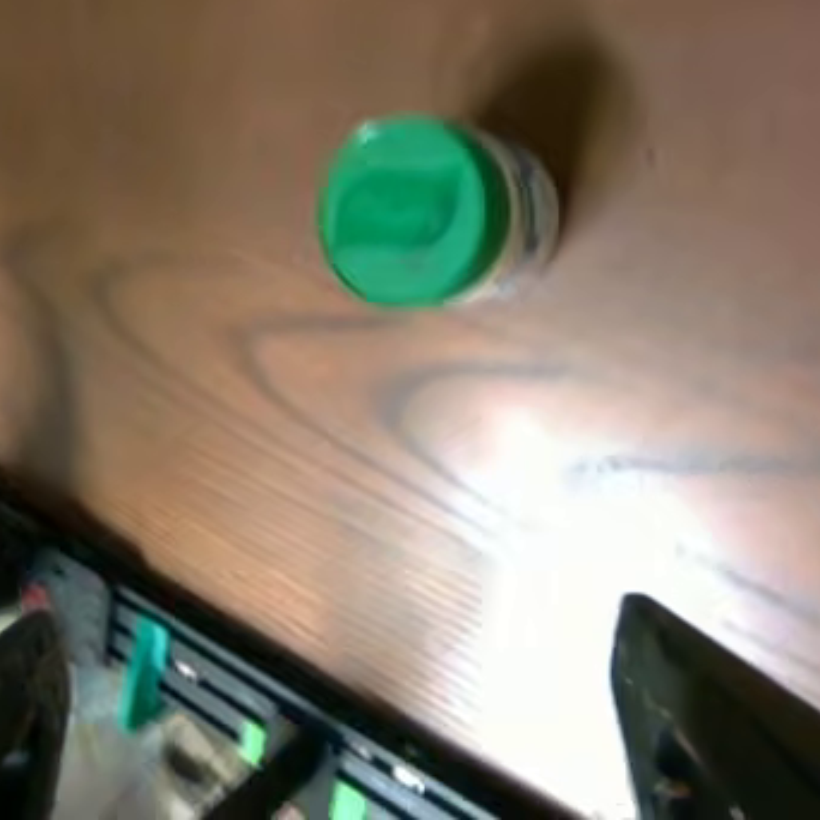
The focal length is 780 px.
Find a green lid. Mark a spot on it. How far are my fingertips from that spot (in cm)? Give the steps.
Where the fingertips would meet: pixel (319, 671), depth ≈ 9.5 cm
Green lid: pixel (415, 195), depth ≈ 26.2 cm
Forward = object depth - fingertip depth = 26.2 - 9.5 = 16.7 cm
Right of the fingertips ≈ 3.2 cm
Down from the fingertips ≈ -9.9 cm
Straight-line distance = √(forward² + right² + down²) = √(16.7² + 3.2² + (-9.9)²) = 19.7 cm
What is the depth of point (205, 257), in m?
0.426
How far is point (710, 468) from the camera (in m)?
0.299
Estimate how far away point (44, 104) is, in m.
0.480
